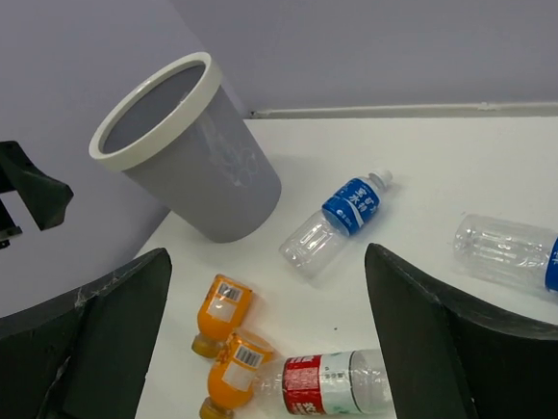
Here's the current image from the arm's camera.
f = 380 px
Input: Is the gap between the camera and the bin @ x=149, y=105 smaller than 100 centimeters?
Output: Yep
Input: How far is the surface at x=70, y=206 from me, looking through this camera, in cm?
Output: 79.5
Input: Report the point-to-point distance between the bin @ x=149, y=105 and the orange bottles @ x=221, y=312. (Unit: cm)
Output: 42.3
